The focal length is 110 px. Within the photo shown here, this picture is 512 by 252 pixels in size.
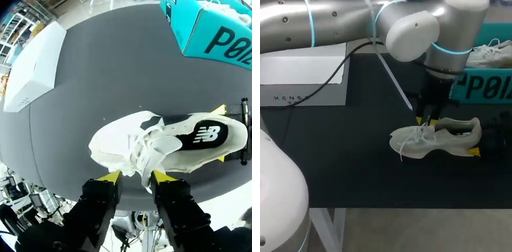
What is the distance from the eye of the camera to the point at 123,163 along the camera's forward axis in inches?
6.49

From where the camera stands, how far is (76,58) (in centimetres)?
27.7

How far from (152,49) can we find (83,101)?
0.220 metres

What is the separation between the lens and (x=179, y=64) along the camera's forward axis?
0.695 ft

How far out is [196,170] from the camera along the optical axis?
21.1cm

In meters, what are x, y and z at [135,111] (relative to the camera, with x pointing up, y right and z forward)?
(0.033, 0.020, 0.239)

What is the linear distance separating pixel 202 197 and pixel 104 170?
11.13 inches

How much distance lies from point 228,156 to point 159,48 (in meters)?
0.298

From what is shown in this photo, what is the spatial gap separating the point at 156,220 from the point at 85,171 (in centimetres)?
96.3

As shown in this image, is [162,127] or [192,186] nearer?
[162,127]

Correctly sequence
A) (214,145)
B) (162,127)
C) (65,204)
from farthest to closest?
(65,204) → (214,145) → (162,127)

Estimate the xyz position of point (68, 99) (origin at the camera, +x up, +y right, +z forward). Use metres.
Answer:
(0.076, -0.168, 0.281)

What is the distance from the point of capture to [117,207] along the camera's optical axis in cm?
26.0

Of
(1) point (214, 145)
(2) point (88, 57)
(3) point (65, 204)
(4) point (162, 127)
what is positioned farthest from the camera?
(3) point (65, 204)

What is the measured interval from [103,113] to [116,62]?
0.136m

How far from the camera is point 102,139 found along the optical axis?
197 mm

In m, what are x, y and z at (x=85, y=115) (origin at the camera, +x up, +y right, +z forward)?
(0.026, -0.104, 0.268)

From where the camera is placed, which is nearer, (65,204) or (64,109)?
(64,109)

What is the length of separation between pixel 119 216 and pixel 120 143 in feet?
3.082

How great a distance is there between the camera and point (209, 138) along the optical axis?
168mm

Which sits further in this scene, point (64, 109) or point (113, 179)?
point (64, 109)

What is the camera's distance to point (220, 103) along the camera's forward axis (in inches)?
7.54

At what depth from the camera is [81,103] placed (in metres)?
0.271
